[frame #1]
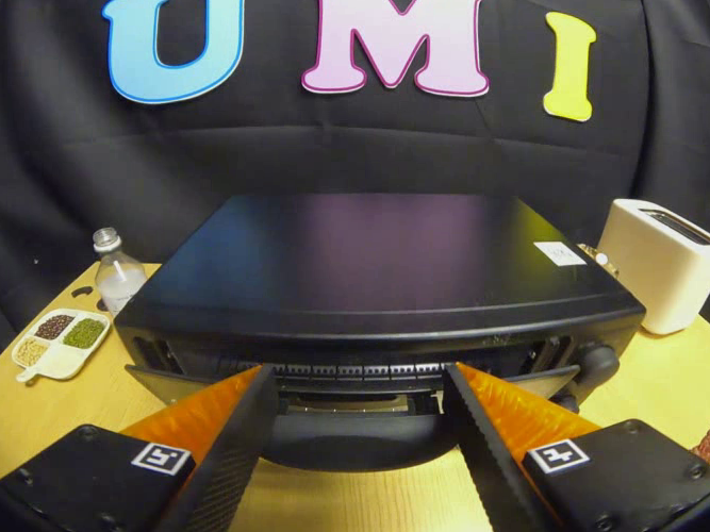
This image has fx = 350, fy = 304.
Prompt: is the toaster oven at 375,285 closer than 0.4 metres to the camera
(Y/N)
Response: Y

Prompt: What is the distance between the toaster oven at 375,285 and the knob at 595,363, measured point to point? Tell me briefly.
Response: Around 0.148 metres, point to point.

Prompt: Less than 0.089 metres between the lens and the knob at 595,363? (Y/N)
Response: N

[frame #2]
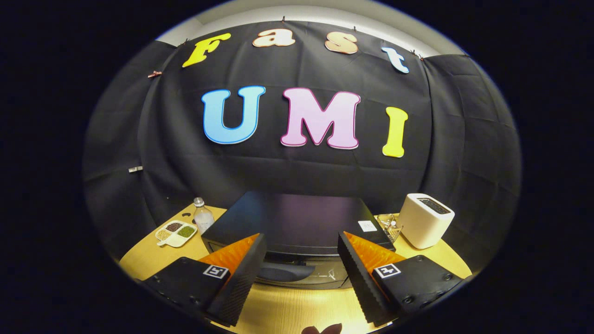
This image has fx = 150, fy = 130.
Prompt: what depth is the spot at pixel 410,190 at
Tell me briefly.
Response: The depth is 0.740 metres.

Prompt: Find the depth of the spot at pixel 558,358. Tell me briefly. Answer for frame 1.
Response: Around 0.174 metres.

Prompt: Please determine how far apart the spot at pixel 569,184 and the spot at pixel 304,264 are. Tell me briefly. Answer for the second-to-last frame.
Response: About 0.727 metres.

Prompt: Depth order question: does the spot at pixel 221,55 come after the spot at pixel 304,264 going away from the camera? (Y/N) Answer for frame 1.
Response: Y

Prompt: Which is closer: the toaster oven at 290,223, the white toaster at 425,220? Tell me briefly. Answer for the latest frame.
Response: The toaster oven is closest.

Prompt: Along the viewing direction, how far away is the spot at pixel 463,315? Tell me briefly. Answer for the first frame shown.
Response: I'd estimate 0.168 metres.

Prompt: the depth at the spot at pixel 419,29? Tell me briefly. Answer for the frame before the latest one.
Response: Looks like 0.466 metres.

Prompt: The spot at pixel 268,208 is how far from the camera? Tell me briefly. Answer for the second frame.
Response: The depth is 0.290 metres.

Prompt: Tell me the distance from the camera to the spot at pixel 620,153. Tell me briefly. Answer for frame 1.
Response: Close to 0.652 metres.

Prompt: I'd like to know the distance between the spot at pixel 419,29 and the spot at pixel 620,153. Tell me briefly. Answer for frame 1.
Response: 0.615 metres or so.

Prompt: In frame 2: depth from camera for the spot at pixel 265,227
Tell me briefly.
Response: The depth is 0.230 metres.

